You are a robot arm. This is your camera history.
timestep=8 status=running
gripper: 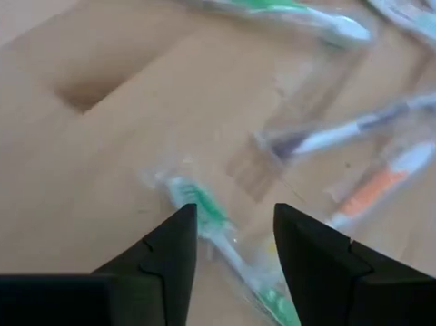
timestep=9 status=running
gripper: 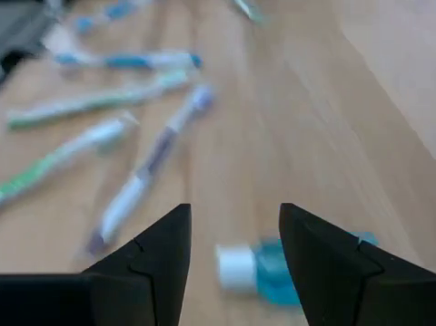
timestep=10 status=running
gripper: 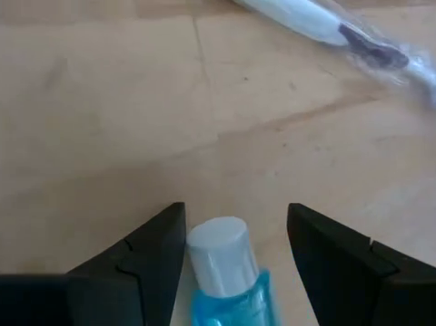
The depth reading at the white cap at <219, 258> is ninety-five millimetres.
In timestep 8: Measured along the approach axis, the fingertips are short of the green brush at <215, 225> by twenty-six millimetres.
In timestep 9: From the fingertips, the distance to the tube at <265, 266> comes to sixty-four millimetres.
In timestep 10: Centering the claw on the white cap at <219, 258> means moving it six millimetres left and six millimetres down.
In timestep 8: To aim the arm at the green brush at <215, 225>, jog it seven millimetres left and twenty-one millimetres down.
